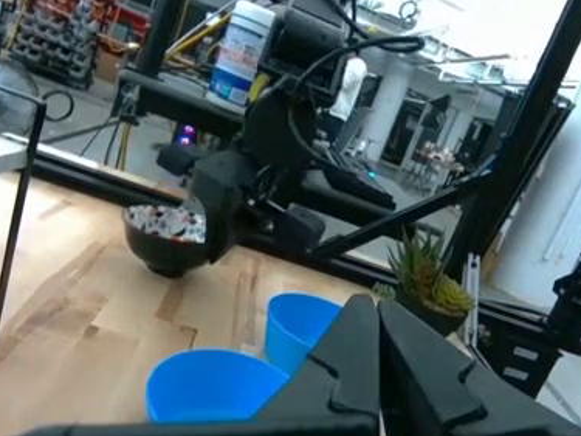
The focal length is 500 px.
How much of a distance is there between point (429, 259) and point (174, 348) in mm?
477

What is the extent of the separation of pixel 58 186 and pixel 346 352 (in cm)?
100.4

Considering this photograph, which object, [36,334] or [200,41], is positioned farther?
[200,41]

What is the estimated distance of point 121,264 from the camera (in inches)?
28.39

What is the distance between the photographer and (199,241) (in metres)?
0.649

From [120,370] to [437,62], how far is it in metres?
5.162

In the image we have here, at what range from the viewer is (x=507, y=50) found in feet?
16.551

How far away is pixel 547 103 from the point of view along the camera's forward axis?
826mm

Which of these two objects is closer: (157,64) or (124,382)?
(124,382)

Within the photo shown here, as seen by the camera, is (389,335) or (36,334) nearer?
(389,335)

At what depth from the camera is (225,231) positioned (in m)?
0.582

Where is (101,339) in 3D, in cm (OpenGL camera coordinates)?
(-19.2, -12.4, -52.7)

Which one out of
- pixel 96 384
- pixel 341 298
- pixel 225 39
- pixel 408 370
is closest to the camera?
pixel 408 370

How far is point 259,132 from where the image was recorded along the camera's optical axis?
522 millimetres

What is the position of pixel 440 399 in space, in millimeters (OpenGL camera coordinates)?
(19, -23, -62)

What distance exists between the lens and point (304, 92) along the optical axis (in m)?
0.489

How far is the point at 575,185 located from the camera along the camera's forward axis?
13.570 feet

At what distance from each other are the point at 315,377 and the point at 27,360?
0.459 metres

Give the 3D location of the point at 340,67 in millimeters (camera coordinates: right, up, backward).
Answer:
(49, 147, -492)

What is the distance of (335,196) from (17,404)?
93.9cm

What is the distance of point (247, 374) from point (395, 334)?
1.214 feet

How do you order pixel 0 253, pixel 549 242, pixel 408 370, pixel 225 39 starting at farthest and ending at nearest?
pixel 549 242 → pixel 225 39 → pixel 0 253 → pixel 408 370

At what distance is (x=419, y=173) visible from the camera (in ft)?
16.034
